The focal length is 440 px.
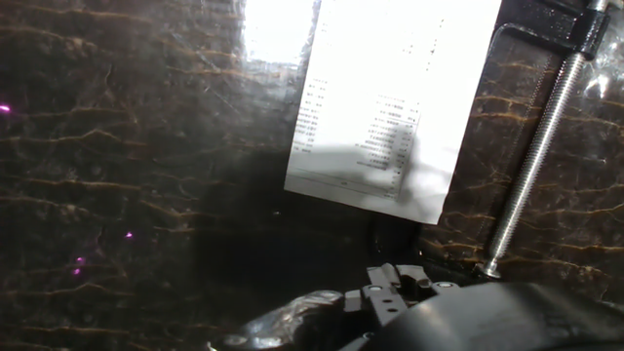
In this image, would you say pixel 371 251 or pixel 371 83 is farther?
pixel 371 251

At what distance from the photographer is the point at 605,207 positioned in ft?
1.478

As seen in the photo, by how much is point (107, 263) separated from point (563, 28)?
471mm

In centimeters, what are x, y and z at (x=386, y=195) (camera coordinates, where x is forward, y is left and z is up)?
(42.3, -6.5, -1.6)

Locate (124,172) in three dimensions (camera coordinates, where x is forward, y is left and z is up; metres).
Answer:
(0.403, 0.177, 0.006)

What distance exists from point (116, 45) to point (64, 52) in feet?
0.143

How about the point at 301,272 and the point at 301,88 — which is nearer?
the point at 301,88

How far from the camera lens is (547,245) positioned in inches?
17.90

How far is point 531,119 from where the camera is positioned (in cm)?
42.4

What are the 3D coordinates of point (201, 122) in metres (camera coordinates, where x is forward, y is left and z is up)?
(0.399, 0.106, 0.051)

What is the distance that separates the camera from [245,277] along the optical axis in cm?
43.5

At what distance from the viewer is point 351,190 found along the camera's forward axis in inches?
16.56

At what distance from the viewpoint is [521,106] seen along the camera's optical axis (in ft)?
1.379

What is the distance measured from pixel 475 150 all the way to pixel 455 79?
0.238 feet

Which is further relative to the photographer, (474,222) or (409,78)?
(474,222)

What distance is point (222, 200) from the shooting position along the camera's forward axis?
0.416m

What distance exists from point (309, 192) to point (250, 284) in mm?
110

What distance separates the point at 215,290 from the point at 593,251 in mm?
389

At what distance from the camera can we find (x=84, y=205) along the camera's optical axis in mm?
406

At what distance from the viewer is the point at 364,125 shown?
1.339 feet

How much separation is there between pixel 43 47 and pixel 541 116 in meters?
0.451
